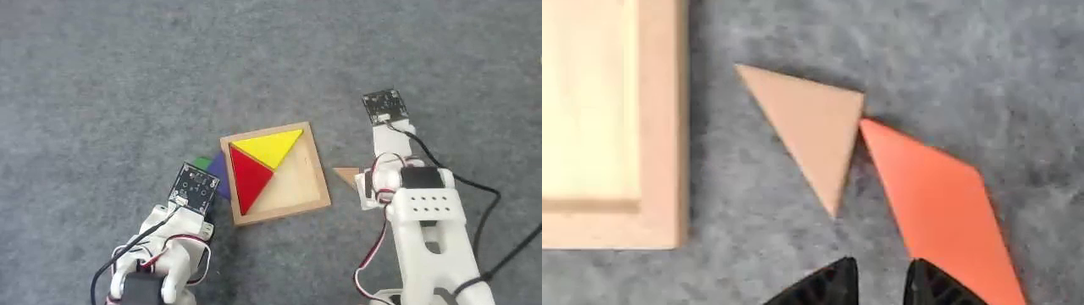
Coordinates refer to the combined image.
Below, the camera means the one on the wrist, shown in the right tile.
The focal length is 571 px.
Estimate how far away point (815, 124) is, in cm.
15.1
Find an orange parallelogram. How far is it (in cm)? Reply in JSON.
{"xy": [947, 217], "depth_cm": 16.0}
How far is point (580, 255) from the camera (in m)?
0.161
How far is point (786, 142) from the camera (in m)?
0.152
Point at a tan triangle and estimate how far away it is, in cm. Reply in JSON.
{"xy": [811, 125], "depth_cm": 15.1}
